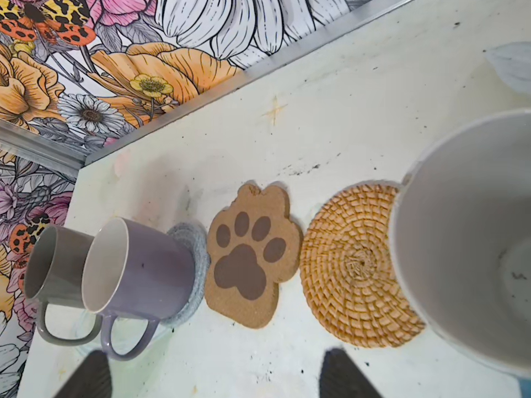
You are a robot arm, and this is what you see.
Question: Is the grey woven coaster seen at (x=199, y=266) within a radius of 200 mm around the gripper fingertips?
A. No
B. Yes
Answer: A. No

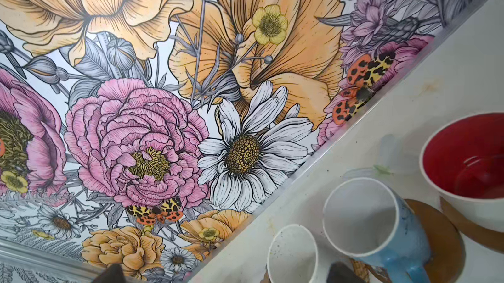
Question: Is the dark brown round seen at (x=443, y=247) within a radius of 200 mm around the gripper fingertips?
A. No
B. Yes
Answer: A. No

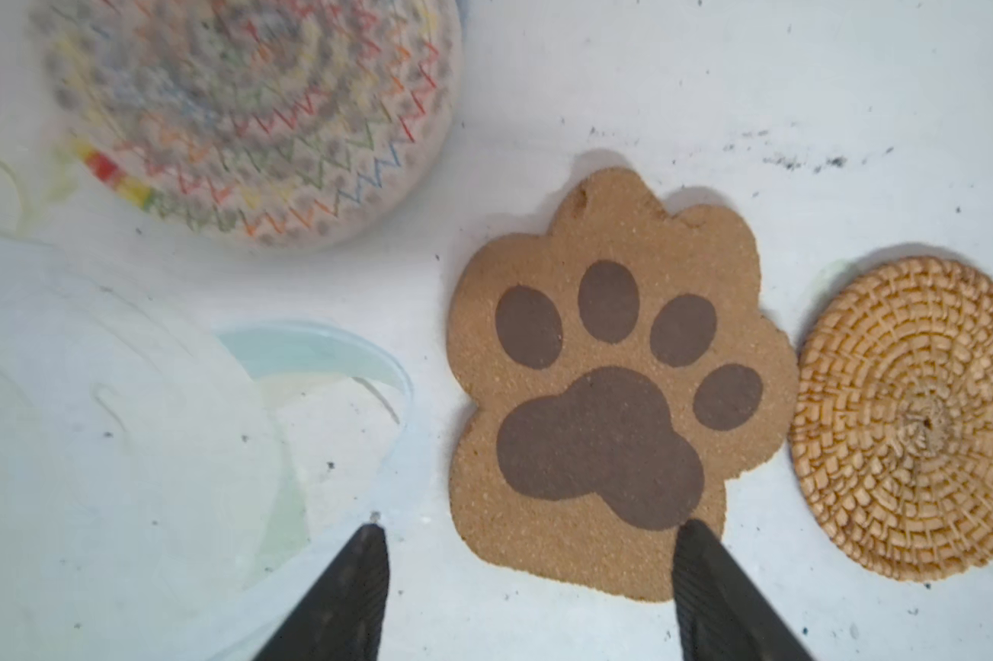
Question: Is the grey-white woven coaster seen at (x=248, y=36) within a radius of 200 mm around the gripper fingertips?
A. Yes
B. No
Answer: A. Yes

